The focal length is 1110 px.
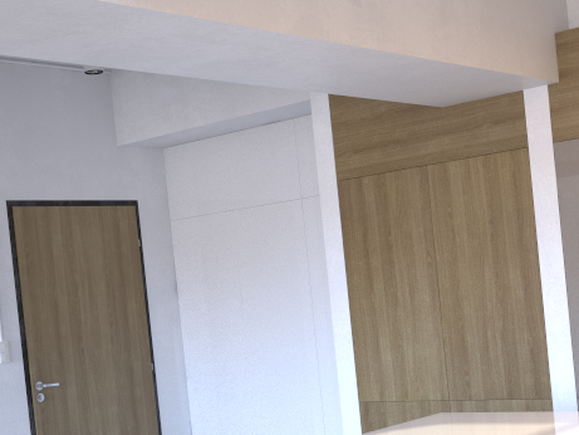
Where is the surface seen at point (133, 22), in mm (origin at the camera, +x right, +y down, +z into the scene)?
(-445, -555, 3263)

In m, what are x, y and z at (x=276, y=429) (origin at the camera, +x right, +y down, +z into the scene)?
(-0.08, 1.32, 6.86)

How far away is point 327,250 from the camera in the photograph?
5892mm

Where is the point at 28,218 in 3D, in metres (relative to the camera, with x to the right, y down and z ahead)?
(-1.52, 0.01, 6.56)

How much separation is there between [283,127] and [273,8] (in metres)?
3.24

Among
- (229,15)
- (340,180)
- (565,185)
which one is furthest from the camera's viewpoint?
(340,180)

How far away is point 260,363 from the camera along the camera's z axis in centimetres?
694

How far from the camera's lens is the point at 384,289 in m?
5.66

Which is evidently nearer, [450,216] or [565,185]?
[565,185]

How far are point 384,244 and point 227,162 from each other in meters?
1.75

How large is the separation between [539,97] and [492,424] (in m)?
1.83

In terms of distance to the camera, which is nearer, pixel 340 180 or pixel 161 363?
pixel 340 180

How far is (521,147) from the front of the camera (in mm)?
5154

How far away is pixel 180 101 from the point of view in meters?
6.80

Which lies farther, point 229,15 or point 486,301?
point 486,301

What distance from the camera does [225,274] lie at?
7.12 meters

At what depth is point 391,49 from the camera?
4034 millimetres

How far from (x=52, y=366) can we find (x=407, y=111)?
2620 mm

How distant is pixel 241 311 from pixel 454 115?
2252 millimetres

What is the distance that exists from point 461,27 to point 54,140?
3.17m

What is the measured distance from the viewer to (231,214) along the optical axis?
7077 mm

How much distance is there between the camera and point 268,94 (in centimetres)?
635

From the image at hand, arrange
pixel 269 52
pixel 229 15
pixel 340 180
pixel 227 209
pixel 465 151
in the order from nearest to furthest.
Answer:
pixel 229 15
pixel 269 52
pixel 465 151
pixel 340 180
pixel 227 209
